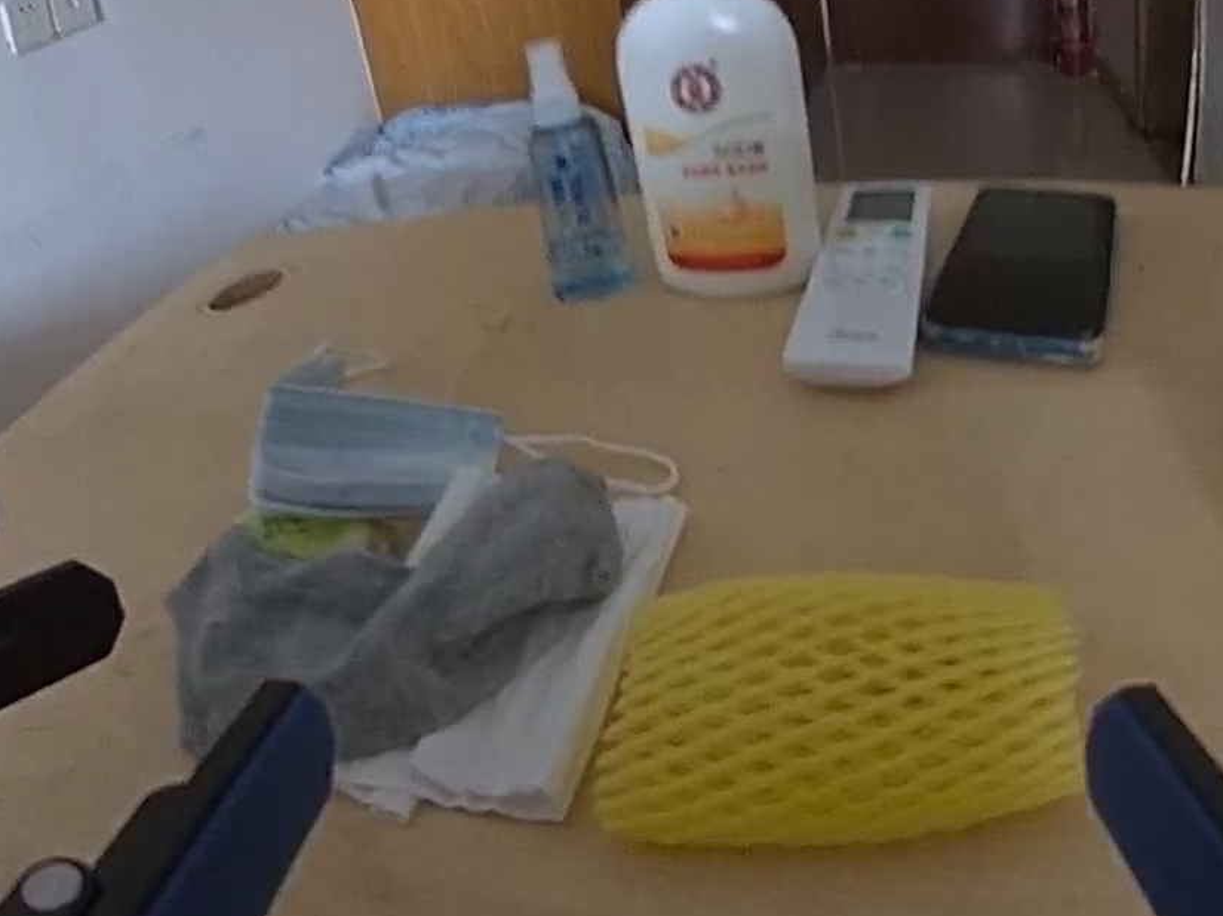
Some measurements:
1. After mirroring the image horizontally, which of the two has the larger x coordinate, the grey sock at pixel (396,648) or the white remote?
the grey sock
2. After mirroring the image top-to-bottom, is the grey sock at pixel (396,648) on the left or right side?
left
3. After rotating the frame by 180°, which direction from the white remote, left or right, would you look to find the blue face mask?
right
4. Would the white remote take up less of the picture if it were relocated to the grey sock at pixel (396,648)'s position?
no
5. When the blue face mask is dragged toward the photo's centre, which side of it leads, right or left?
right
6. If y increases upward from the bottom of the image, is the y of the grey sock at pixel (396,648) minus the y of the white remote negative or positive?
negative
